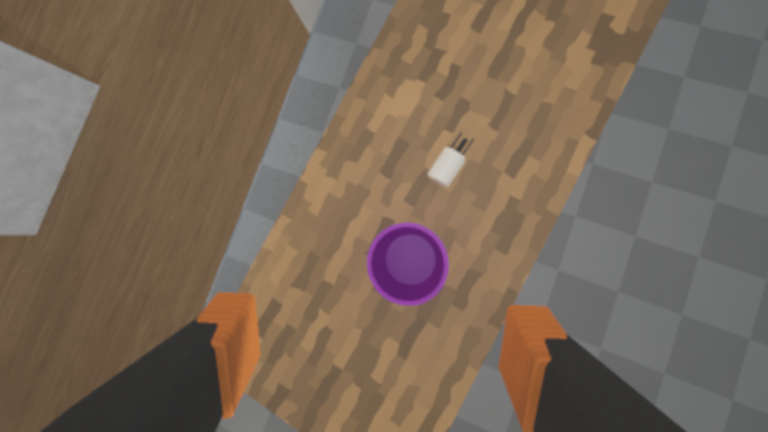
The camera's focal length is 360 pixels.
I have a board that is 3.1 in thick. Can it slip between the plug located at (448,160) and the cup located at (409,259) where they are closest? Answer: No
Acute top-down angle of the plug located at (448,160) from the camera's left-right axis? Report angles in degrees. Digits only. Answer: 56
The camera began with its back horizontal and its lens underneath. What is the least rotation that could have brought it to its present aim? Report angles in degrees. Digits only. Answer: 8
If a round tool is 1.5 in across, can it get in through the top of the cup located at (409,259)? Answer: Yes
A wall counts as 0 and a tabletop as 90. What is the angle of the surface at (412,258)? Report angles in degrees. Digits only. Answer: 90
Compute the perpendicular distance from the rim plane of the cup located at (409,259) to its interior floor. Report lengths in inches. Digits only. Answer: 2.0
